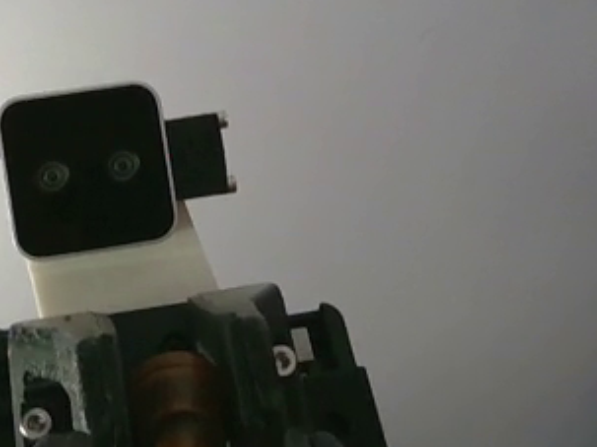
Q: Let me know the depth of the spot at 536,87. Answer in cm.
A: 66.9 centimetres
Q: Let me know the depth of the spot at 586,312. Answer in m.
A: 0.701 metres
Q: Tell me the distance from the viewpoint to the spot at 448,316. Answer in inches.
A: 27.4 inches
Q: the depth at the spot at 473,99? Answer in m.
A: 0.667 metres
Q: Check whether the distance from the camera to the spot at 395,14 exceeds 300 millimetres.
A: Yes
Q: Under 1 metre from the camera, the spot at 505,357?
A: Yes
